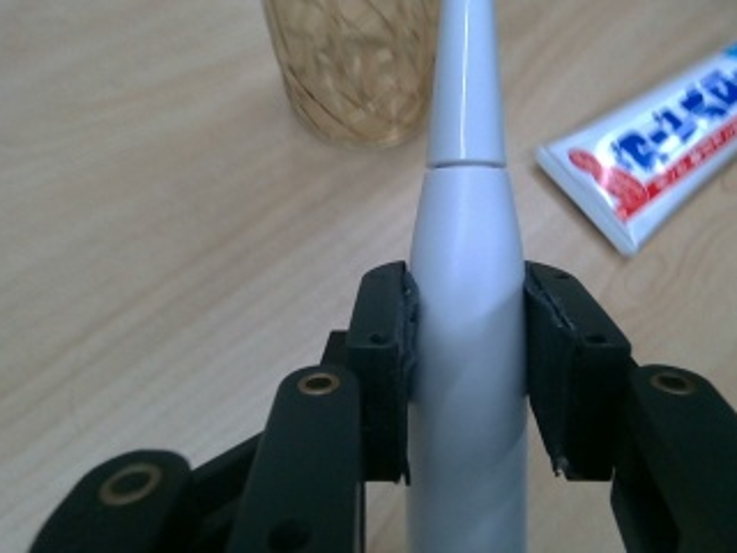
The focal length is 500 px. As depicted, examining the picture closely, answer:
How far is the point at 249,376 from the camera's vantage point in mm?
196

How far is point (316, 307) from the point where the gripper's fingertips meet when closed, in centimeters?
10.2

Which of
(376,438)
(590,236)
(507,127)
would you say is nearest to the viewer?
(376,438)

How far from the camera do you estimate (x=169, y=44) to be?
0.838 ft

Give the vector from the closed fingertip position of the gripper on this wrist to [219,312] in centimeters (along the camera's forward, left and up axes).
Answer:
(9.3, 7.8, -0.7)

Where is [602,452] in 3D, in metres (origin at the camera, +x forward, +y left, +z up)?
(0.075, -0.037, -0.028)

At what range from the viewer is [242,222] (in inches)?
8.65

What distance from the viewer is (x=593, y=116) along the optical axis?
238mm

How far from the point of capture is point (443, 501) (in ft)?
0.30

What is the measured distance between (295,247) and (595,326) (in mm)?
156

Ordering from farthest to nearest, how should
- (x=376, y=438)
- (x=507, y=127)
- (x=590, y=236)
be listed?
1. (x=507, y=127)
2. (x=590, y=236)
3. (x=376, y=438)

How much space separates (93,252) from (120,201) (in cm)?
2.5

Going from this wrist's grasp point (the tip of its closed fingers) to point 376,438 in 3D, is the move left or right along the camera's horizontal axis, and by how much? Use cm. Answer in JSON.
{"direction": "left", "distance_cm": 1.8}

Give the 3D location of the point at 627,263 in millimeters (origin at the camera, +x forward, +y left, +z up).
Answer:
(210, -114, 6)

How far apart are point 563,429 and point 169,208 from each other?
194 millimetres

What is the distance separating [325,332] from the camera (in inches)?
7.94

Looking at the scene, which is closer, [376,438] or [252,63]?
[376,438]

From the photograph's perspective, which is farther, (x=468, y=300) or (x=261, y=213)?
(x=261, y=213)

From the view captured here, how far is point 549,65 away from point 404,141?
91 millimetres

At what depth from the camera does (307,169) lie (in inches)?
9.02

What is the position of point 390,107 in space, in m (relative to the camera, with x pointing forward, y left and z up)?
(0.215, -0.010, 0.073)

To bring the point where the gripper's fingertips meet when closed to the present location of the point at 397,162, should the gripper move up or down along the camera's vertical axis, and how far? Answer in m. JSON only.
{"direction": "up", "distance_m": 0.060}

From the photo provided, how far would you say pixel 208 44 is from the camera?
25.6cm

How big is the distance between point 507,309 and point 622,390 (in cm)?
2.6

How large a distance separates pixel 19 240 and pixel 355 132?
14.6 centimetres

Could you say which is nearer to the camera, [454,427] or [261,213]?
[454,427]

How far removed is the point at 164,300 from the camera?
0.21 meters
